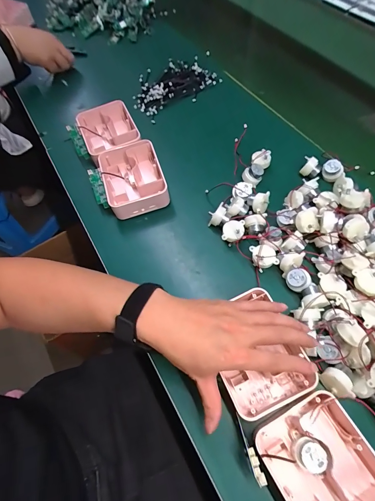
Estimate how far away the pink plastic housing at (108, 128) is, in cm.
56.9
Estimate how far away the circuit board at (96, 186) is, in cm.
49.4
